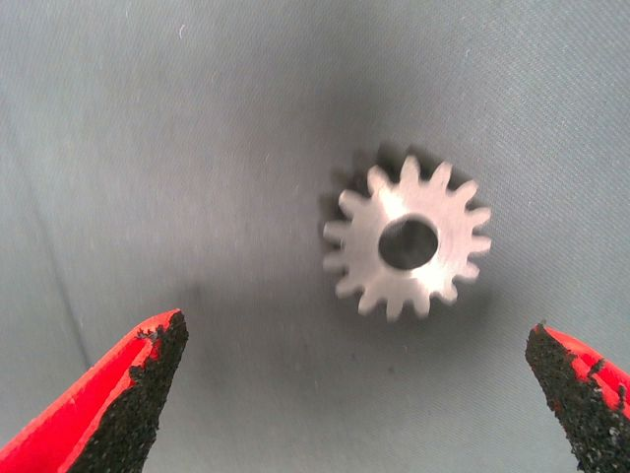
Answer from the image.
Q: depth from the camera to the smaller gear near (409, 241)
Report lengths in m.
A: 0.100 meters
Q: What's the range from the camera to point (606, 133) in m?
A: 0.112 meters
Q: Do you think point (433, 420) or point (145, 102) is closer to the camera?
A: point (145, 102)
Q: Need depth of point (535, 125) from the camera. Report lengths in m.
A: 0.110 meters
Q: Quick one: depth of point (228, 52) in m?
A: 0.097 meters
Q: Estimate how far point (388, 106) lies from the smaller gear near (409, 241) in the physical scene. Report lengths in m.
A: 0.037 meters
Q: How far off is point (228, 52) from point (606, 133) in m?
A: 0.110 meters
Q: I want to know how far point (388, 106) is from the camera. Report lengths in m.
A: 0.105 meters
